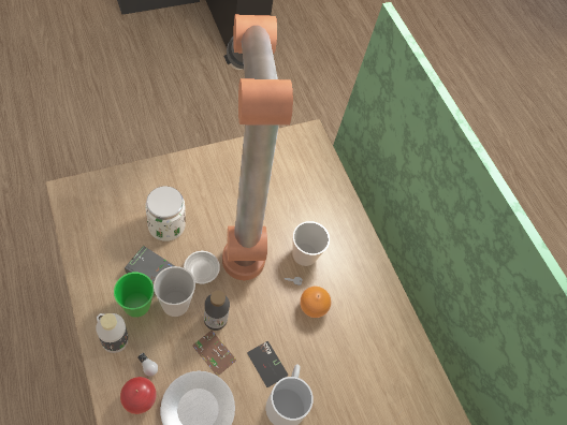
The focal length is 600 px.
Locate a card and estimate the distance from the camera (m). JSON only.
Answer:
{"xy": [267, 364], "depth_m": 1.294}

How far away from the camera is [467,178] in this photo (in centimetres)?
121.5

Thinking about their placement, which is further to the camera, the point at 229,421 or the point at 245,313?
the point at 245,313

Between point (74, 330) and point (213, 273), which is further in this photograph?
point (74, 330)

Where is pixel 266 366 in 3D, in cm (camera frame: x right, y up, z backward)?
(-3.6, -32.8, -129.1)

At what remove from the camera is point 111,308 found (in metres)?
1.306

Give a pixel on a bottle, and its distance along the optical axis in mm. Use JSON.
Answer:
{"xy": [216, 310], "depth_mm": 1226}

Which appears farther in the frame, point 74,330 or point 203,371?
point 74,330

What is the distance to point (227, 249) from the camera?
1.347 meters

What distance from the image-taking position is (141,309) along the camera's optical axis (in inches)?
49.10

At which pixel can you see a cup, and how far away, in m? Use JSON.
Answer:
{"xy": [309, 243], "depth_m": 1.437}

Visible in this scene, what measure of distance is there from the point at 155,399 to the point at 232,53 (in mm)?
768

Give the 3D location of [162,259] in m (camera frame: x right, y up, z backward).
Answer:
(-0.273, -0.105, -1.348)

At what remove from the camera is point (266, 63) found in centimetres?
105.1

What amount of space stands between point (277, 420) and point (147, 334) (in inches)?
13.03

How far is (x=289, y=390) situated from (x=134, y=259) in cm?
44.2

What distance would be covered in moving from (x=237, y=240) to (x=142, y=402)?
14.67 inches

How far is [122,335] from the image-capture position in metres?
1.207

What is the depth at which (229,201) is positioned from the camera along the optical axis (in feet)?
4.843

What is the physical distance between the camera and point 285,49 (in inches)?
102.16
